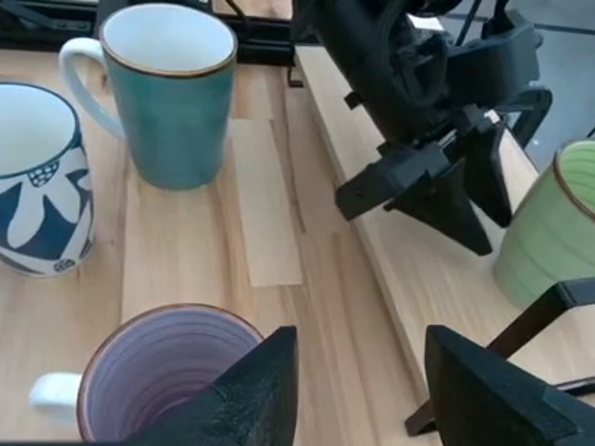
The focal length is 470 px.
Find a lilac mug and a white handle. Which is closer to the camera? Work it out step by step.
Lilac mug: at (174, 348), depth ~ 23.8 cm
White handle: at (55, 388), depth ~ 20.9 cm
Depths: 20.9 < 23.8
Closer: white handle
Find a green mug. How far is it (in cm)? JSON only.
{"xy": [578, 215], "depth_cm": 26.9}
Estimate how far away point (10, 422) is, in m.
0.274
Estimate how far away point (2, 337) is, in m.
0.302
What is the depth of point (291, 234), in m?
0.402
